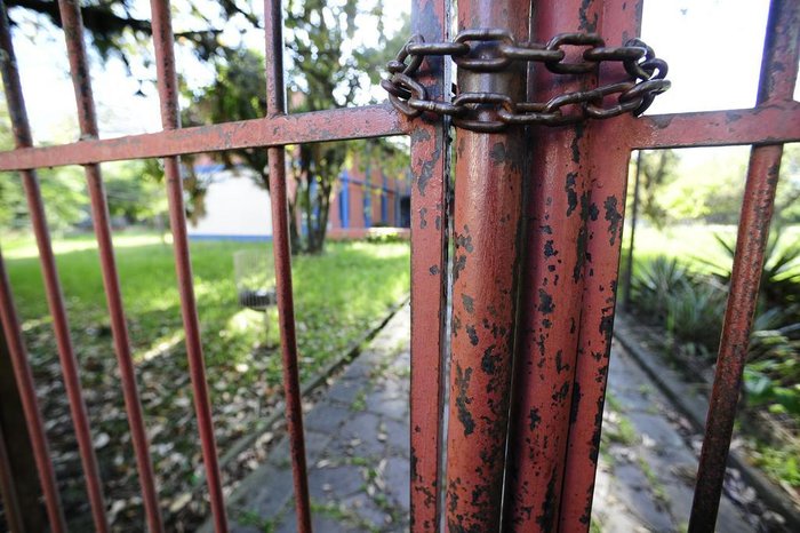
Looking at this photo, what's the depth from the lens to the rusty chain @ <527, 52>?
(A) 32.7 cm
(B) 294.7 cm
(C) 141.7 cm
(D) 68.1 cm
A

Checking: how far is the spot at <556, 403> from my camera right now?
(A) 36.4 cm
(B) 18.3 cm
A

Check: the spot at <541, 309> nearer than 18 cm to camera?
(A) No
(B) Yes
A

